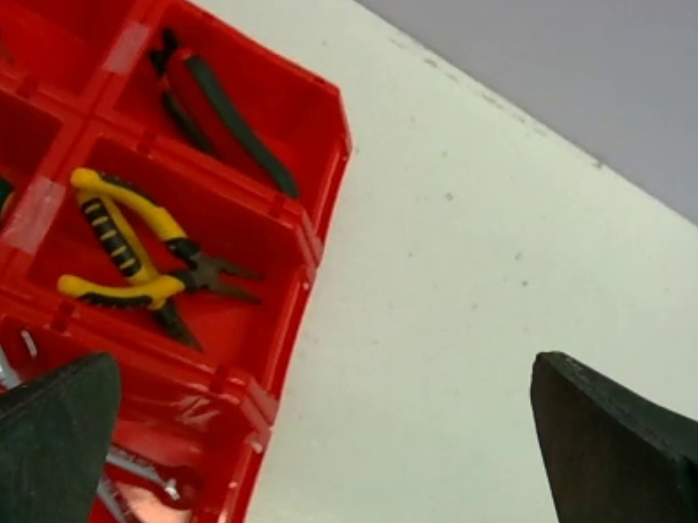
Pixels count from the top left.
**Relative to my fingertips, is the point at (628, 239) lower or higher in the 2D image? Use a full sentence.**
In the 2D image, the point at (628, 239) appears higher than the fingertips.

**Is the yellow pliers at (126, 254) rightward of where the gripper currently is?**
no

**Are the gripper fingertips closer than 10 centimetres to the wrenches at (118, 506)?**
no

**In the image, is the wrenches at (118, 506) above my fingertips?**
No.

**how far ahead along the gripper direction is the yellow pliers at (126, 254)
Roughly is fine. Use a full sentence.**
The forward offset of the yellow pliers at (126, 254) from the gripper's fingertips along the gripper's axis is 0.19 metres.

